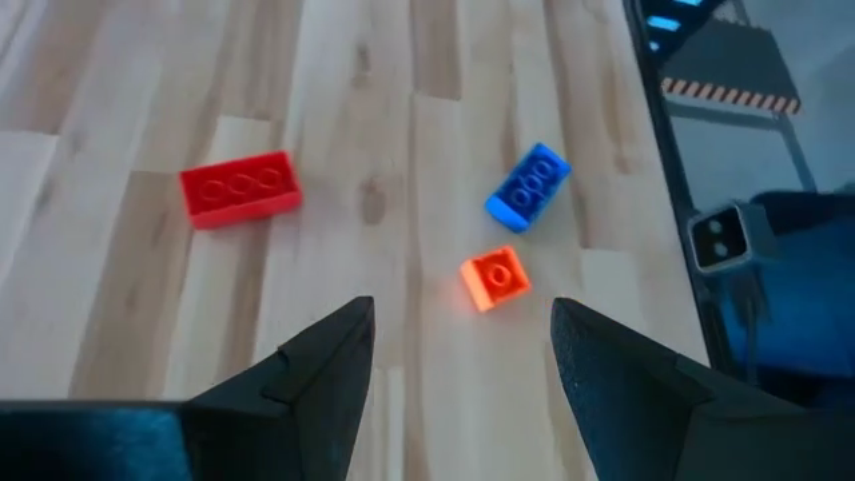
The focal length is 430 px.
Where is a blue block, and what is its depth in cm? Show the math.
Location: (517, 202)
Opposite edges: (510, 173), (546, 203)
Span in the image = sqrt((546 - 510)**2 + (203 - 173)**2) = 47 px
Actual span ~ 3.4 cm
Depth = focal length * actual span / span in the image = 430 * 3.4 / 47 = 31.1 cm
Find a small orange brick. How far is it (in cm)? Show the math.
Location: (494, 274)
Opposite edges: (469, 289), (520, 265)
Span in the image = sqrt((520 - 469)**2 + (289 - 265)**2) = 56 px
Actual span ~ 3.7 cm
Depth = focal length * actual span / span in the image = 430 * 3.7 / 56 = 28.4 cm
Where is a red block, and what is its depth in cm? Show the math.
Location: (245, 189)
Opposite edges: (186, 202), (296, 178)
Span in the image = sqrt((296 - 186)**2 + (202 - 178)**2) = 113 px
Actual span ~ 6.4 cm
Depth = focal length * actual span / span in the image = 430 * 6.4 / 113 = 24.4 cm
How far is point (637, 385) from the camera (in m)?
0.071
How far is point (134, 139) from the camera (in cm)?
27.8
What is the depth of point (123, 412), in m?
0.035
